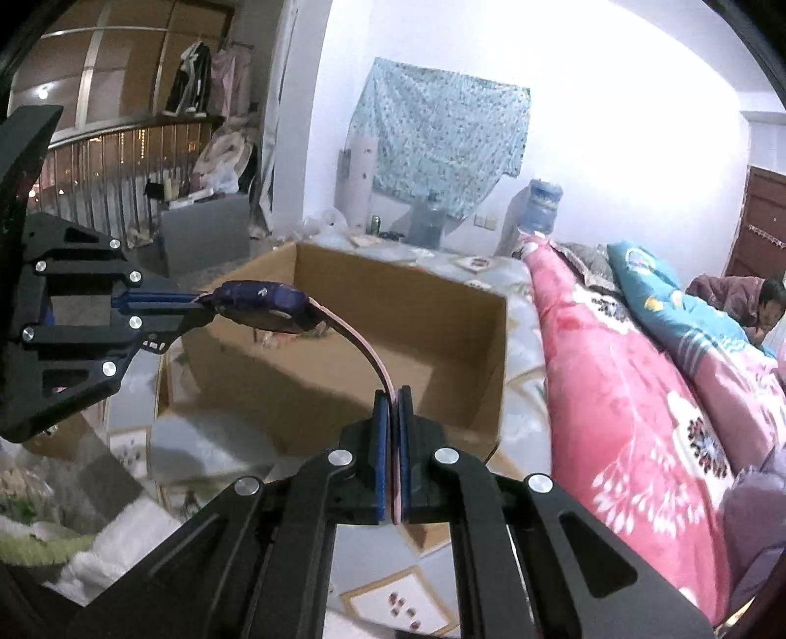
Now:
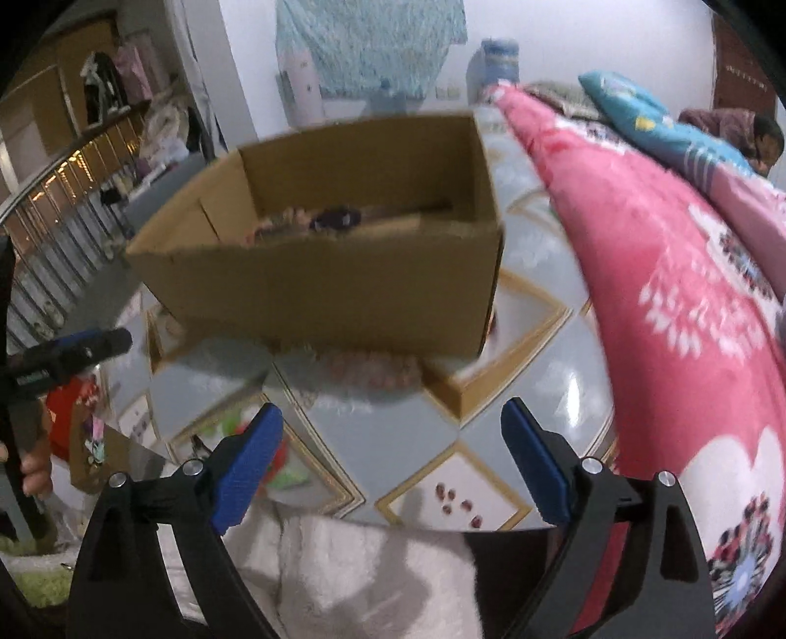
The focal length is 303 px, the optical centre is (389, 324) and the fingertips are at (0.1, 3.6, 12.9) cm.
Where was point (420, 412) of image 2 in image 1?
[392, 537]
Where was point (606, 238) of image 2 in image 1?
[582, 425]
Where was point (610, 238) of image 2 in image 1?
[585, 425]
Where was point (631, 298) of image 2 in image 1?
[585, 481]
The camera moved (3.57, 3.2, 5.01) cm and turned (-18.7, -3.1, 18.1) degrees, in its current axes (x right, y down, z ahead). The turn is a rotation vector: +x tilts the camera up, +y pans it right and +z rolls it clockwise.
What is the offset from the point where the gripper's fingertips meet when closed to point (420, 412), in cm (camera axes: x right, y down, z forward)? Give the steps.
Same point in image 1: (392, 537)
Lens distortion: too large to triangulate
Depth ≈ 18.9 cm
Right of the camera ≈ 2.0 cm
Down from the camera ≈ 5.7 cm
Offset = (right, down, depth) - fingertips = (2.0, 5.7, 18.9) - (0.1, 3.6, 12.9) = (1.9, 2.1, 6.0) cm
If I closed now, would that point be between the fingertips? no
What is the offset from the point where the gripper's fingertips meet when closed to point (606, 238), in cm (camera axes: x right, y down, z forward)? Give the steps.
Same point in image 1: (582, 425)
Lens distortion: too large to triangulate
Depth ≈ 23.3 cm
Right of the camera ≈ 21.5 cm
Down from the camera ≈ -8.5 cm
Offset = (right, down, depth) - fingertips = (21.5, -8.5, 23.3) - (0.1, 3.6, 12.9) = (21.4, -12.1, 10.4) cm
If I closed now, would that point be between the fingertips? no
